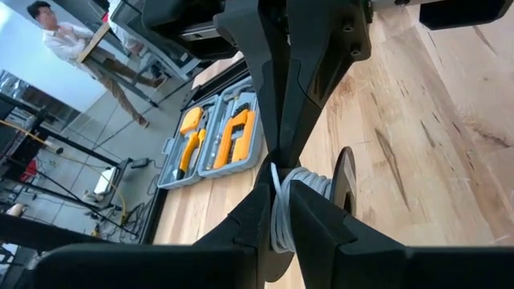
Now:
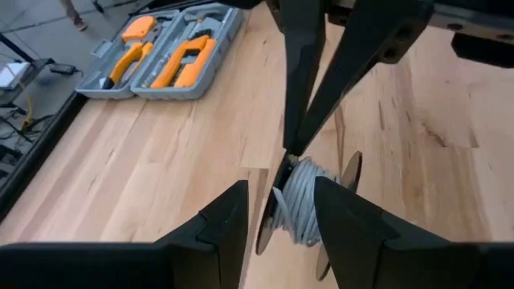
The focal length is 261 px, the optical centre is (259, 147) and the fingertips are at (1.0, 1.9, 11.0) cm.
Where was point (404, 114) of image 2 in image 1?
[451, 125]
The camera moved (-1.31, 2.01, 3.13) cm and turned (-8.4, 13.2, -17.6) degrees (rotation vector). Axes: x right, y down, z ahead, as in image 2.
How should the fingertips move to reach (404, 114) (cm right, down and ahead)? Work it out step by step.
Same point in image 1: (451, 125)
Lens distortion: small
Without the rotation = (451, 125) rotated by (8.4, -13.2, 17.6) degrees = (376, 136)
Shift in x = 376 - 404 = -28 px
Pixels from centre = 376 - 259 = 117 px
Depth = (focal length · move right - pixels from centre · move ahead) / shift = (261 · (-1.31) - 117 · 3.13) / (-28) = (-341.91 - 366.21) / (-28) = -708.12 / (-28) = 25.3 cm
Right of the camera = (x - centre x) · depth / focal length = (404 - 259) · 25.3 / 261 = 14.1 cm
Down from the camera = (y - centre y) · depth / focal length = (114 - 147) · 25.3 / 261 = -3.2 cm
Offset = (right, down, depth) - fingertips = (14.1, -3.2, 25.3) - (1.0, 1.9, 11.0) = (13.1, -5.1, 14.3) cm
Between the fingers? no
